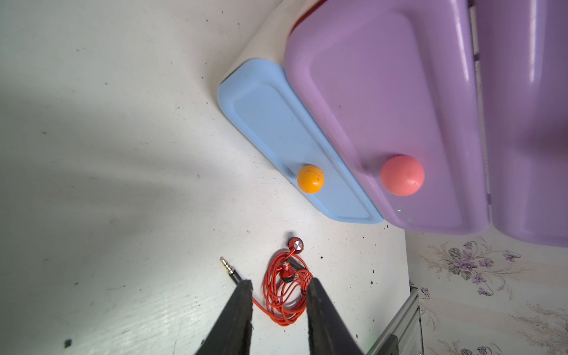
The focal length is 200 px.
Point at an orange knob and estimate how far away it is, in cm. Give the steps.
Pixel: (403, 170)
Endpoints: (402, 155), (402, 195)
Size in pixels = 195 - 155 = 40 px
Physical size ≈ 2.4 cm
Depth = focal length * physical size / size in pixels = 200 * 2.4 / 40 = 12.0 cm
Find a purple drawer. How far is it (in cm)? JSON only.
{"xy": [379, 59], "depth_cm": 8.8}
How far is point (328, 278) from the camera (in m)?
0.258
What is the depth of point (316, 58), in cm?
9.7
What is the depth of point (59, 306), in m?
0.097
